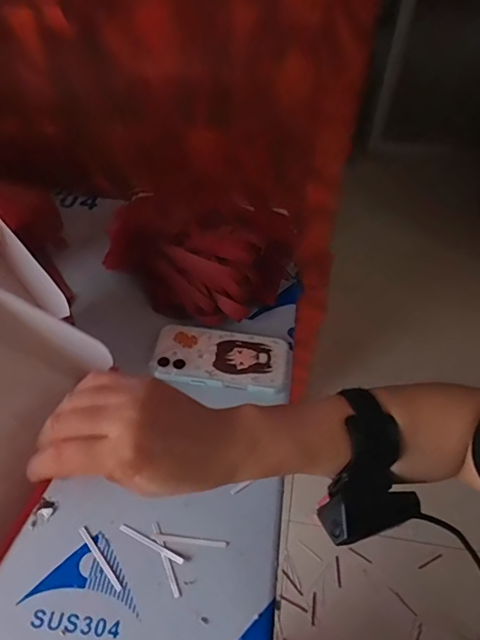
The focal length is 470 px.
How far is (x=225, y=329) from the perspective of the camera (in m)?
0.564

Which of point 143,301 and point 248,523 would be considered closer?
point 248,523

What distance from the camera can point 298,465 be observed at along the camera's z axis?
30.4 cm

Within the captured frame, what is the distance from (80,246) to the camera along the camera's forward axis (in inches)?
25.56

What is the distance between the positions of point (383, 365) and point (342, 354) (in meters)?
0.186

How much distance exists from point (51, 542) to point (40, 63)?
22.99 inches

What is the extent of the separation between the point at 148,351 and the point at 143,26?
38.7 cm

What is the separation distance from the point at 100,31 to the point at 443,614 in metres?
1.168

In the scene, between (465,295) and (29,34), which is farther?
(465,295)

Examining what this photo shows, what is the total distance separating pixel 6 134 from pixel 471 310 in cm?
142.5

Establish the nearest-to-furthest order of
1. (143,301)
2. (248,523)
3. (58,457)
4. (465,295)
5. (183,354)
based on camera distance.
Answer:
(58,457)
(248,523)
(183,354)
(143,301)
(465,295)

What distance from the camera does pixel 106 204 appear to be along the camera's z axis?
72.5 centimetres

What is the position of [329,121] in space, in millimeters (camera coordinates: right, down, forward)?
(119, -261, 660)

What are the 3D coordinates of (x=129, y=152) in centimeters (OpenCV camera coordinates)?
(-15.3, -22.8, 67.6)

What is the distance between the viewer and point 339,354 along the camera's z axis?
6.011 feet

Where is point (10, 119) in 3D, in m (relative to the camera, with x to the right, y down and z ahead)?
(-0.324, -0.279, 0.692)

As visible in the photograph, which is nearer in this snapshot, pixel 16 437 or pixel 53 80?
pixel 16 437

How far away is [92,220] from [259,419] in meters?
0.488

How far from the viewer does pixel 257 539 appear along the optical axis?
15.95 inches

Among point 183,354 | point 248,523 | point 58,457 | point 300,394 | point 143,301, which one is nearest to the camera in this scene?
point 58,457

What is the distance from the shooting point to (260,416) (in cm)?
31.2

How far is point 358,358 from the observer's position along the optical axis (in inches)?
71.95

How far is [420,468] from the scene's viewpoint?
0.326m
